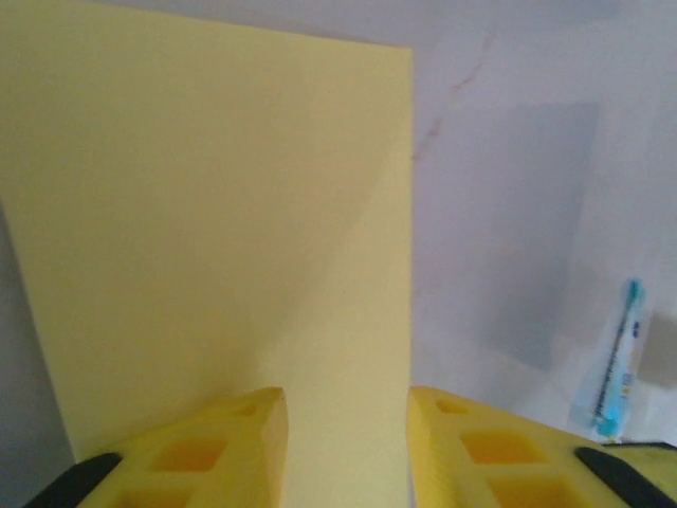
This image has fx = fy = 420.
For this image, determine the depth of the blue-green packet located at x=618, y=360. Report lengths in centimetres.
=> 38.2
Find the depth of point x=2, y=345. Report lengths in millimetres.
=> 63
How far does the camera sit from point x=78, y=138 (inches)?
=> 2.5
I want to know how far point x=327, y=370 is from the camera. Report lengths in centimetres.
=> 11.5
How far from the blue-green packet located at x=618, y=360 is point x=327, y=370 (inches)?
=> 15.0
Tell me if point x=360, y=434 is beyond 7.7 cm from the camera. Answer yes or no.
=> Yes.
